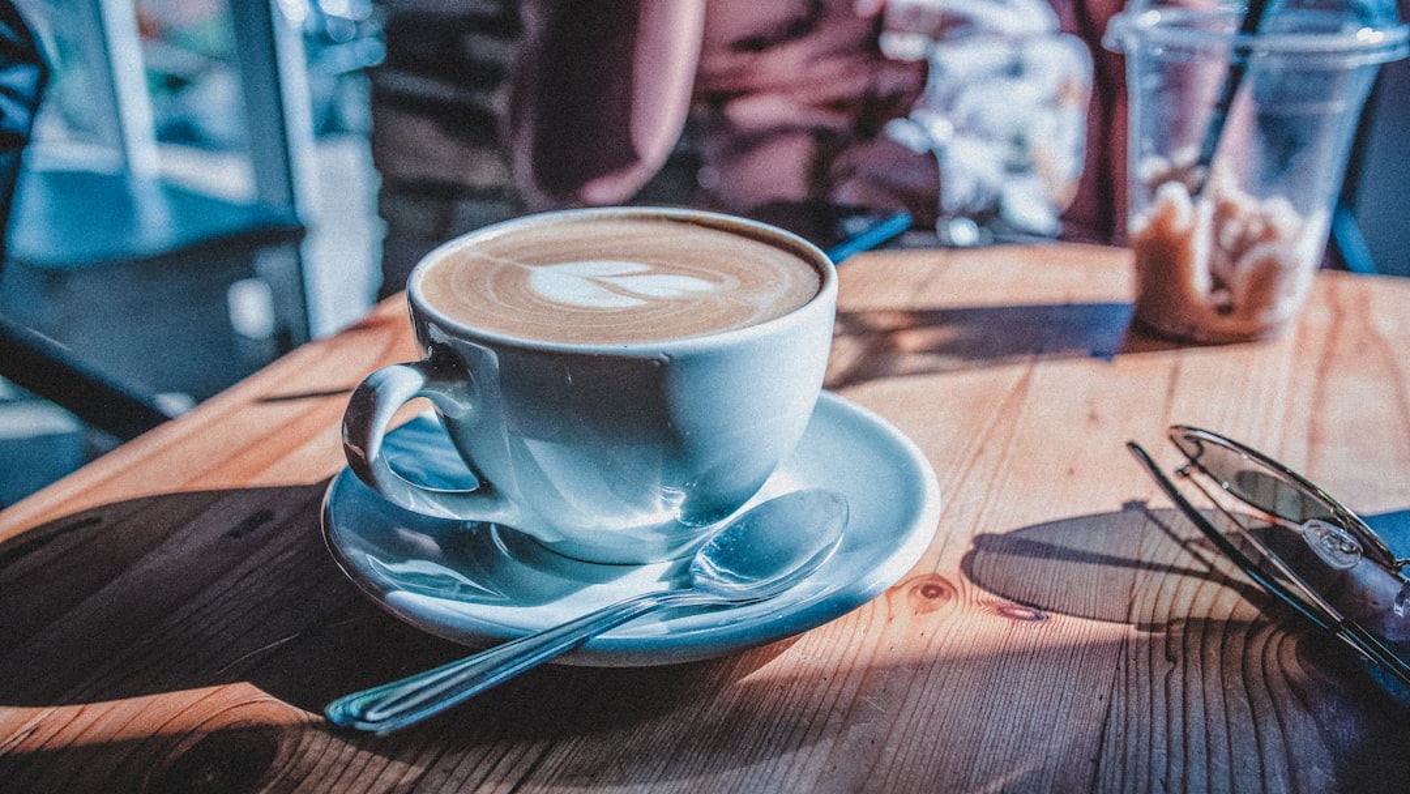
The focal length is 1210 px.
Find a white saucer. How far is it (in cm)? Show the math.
Location: (564, 588)
Edges: (345, 571), (932, 529)
Span in pixels = √((932 − 345)² + (571 − 529)²) = 589 px
Actual span ≈ 14.7 cm
Distance from the camera = focal length × actual span ÷ span in pixels = 1210 × 14.7 ÷ 589 = 30.2 cm
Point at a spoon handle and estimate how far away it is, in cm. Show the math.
Location: (491, 666)
Edges: (336, 722), (720, 598)
Span in pixels = √((720 − 336)² + (722 − 598)²) = 404 px
Actual span ≈ 8.1 cm
Distance from the camera = focal length × actual span ÷ span in pixels = 1210 × 8.1 ÷ 404 = 24.3 cm
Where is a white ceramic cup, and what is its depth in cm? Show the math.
Location: (605, 406)
Edges: (347, 440), (825, 368)
Span in pixels = √((825 − 347)² + (440 − 368)²) = 483 px
Actual span ≈ 11.6 cm
Distance from the camera = focal length × actual span ÷ span in pixels = 1210 × 11.6 ÷ 483 = 29.1 cm
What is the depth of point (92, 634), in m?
0.292
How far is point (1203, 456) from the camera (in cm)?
36.8
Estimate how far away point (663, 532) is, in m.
0.312
